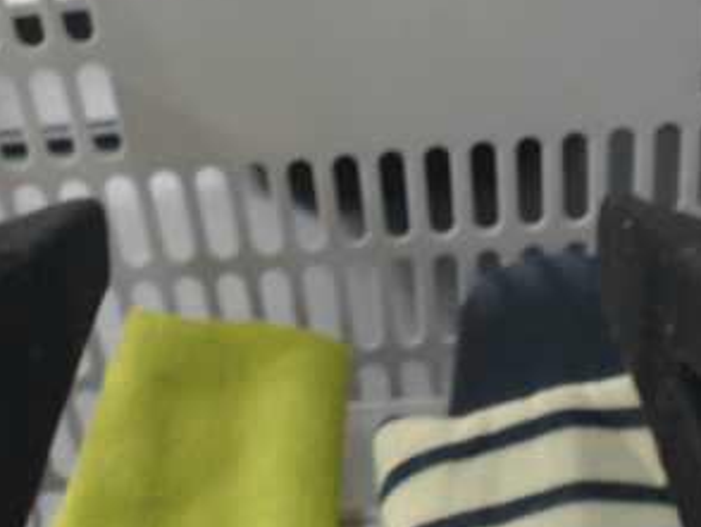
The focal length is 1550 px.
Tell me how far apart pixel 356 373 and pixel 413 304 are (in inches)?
1.10

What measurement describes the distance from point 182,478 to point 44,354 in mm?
264

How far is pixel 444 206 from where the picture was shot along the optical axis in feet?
1.397

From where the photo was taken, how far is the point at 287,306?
0.444 metres

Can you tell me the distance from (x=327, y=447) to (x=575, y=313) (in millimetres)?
75

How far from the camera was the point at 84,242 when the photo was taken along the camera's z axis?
0.483 ft

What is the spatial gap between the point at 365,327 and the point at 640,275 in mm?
308

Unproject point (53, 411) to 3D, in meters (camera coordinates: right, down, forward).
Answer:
(-0.027, 0.013, 0.141)

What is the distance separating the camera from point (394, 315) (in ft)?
1.490

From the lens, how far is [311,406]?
16.50 inches

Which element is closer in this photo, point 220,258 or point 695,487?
point 695,487

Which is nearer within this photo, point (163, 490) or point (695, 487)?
point (695, 487)

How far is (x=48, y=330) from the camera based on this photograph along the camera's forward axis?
138mm

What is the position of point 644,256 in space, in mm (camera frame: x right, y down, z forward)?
(27, -1, 140)

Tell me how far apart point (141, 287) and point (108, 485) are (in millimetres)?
71

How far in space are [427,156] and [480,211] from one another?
0.024 meters

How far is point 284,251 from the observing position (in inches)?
17.61

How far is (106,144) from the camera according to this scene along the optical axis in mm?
425

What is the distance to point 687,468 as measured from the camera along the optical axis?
13.3 centimetres

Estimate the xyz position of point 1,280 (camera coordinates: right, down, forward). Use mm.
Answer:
(-28, 1, 123)
